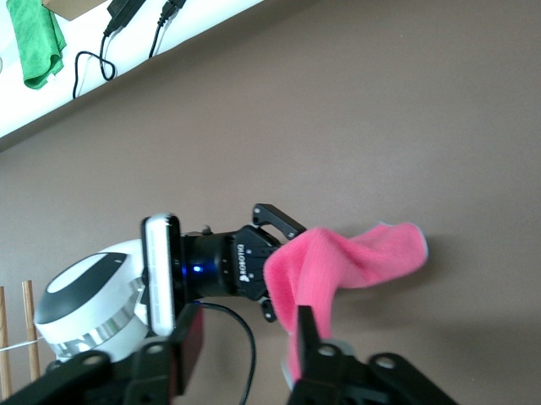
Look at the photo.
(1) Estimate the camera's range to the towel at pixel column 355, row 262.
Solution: It's roughly 28.9 cm from the lens.
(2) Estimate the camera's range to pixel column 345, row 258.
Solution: It's roughly 27.2 cm from the lens.
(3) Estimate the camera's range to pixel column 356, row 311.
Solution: It's roughly 48.2 cm from the lens.
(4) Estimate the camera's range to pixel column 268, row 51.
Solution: It's roughly 57.9 cm from the lens.
